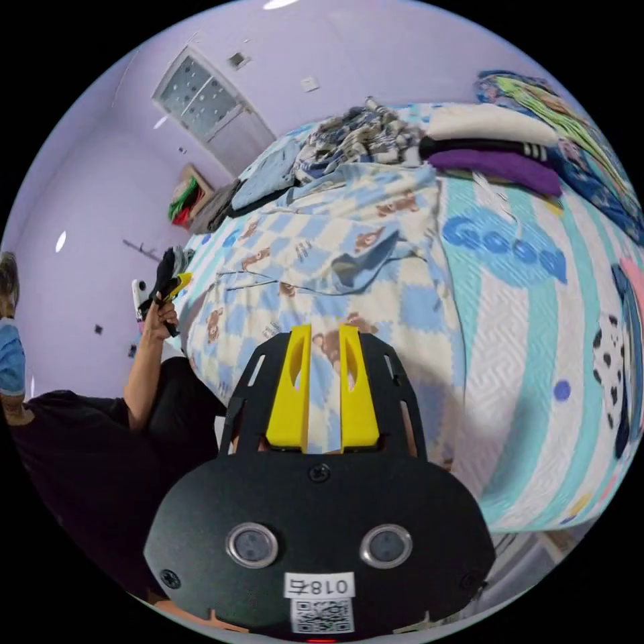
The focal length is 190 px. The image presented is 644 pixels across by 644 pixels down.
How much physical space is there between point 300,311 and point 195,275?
1.812ft

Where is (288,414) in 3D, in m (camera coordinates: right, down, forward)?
(-0.014, 0.032, 0.067)

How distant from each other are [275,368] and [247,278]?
39.1 centimetres

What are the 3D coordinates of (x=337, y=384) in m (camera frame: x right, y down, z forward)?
(0.016, 0.073, 0.242)

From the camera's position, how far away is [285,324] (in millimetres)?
319

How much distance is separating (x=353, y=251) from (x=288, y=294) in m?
0.141

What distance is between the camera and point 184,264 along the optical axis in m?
0.679

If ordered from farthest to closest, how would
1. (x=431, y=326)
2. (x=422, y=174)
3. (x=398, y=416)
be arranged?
1. (x=422, y=174)
2. (x=431, y=326)
3. (x=398, y=416)

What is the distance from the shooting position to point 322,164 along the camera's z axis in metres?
0.384

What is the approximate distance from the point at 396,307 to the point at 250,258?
374 millimetres

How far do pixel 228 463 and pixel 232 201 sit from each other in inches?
33.50

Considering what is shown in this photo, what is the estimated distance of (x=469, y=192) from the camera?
26.0 cm

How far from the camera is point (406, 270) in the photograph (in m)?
0.261

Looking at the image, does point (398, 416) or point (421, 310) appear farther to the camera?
point (421, 310)

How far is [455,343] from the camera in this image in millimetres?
193

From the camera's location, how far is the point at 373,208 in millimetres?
327

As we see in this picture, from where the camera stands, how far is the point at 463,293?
0.216 metres

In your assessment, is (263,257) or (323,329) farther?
(263,257)

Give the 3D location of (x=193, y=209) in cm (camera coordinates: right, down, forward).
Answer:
(-141.6, -127.5, 151.0)

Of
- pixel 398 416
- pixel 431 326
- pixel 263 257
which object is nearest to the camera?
pixel 398 416

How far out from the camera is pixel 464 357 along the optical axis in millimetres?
188

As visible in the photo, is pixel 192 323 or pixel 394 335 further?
pixel 192 323

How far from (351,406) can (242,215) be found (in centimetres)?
79.9
